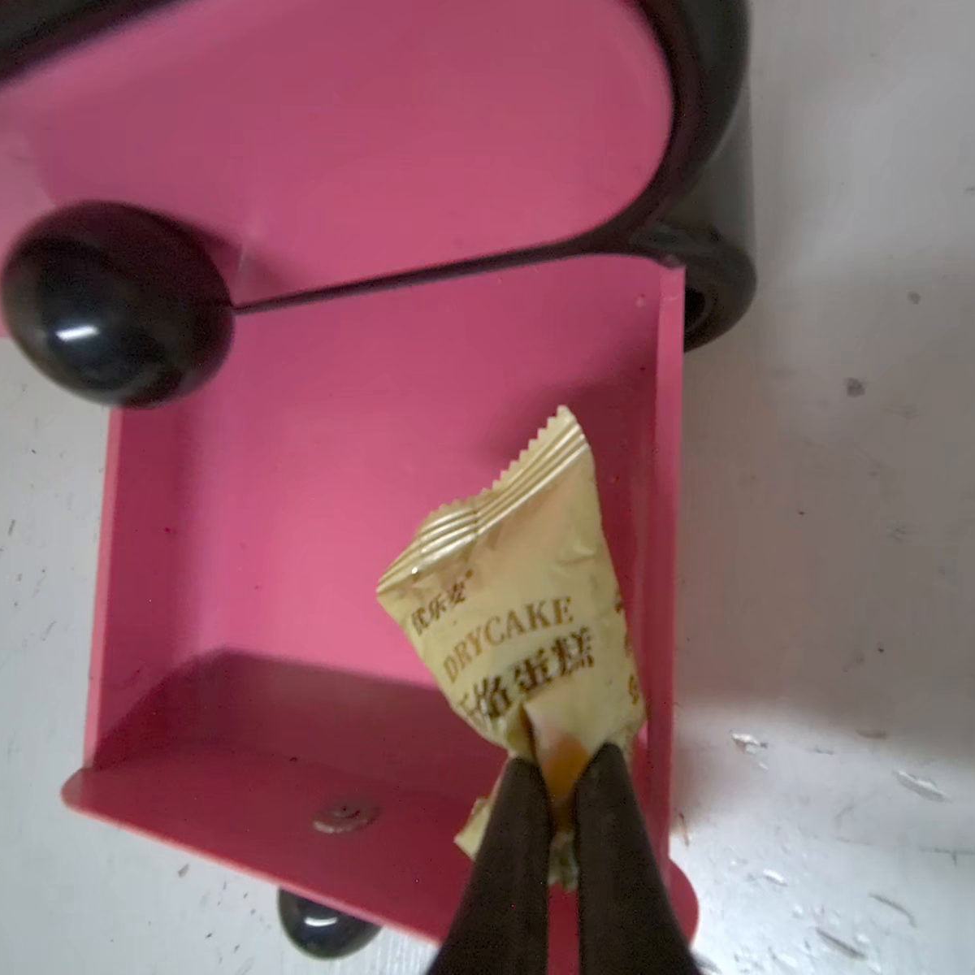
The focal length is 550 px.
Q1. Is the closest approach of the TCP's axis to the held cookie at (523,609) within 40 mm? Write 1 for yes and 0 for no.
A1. 1

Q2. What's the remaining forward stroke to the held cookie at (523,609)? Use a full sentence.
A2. Only counting the approach direction, the held cookie at (523,609) is forward of the fingertip plane by 0.010 m.

